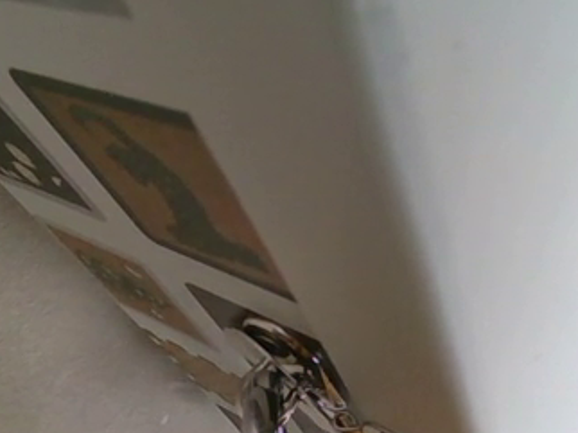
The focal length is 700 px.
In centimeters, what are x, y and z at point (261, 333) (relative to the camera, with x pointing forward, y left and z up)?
(9.1, 0.4, -1.5)

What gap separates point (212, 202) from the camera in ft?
0.229

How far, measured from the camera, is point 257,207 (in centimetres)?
6.5

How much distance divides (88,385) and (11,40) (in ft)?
0.371

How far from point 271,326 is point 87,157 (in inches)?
1.19

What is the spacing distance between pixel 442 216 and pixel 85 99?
0.036m

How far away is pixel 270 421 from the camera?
85 millimetres

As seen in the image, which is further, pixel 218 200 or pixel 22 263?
pixel 22 263

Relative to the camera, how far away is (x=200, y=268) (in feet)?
0.284

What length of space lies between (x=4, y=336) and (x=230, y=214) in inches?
3.63

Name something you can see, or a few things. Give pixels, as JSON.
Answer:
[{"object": "white box", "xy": [516, 69]}]

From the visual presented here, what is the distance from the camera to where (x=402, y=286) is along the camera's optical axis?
62 mm

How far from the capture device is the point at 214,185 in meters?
0.067

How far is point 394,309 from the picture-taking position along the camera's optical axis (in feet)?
0.214

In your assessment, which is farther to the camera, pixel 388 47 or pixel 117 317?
pixel 117 317

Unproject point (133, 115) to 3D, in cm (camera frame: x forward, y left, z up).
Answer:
(6.6, 1.4, 0.9)

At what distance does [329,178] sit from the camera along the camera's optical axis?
0.183 feet

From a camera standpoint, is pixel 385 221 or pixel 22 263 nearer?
pixel 385 221
